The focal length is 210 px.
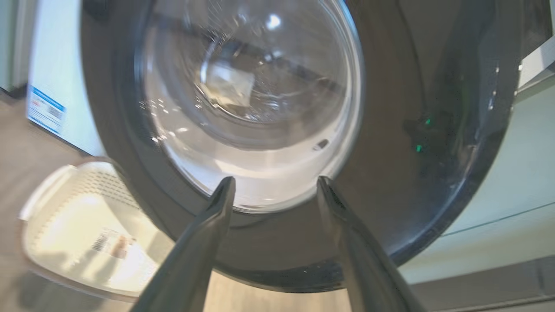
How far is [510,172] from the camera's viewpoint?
16.14 inches

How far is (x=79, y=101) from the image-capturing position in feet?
1.23

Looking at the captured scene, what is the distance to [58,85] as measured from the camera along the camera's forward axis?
35.0cm

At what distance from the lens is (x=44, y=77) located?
338 mm

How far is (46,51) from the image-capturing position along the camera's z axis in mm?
309
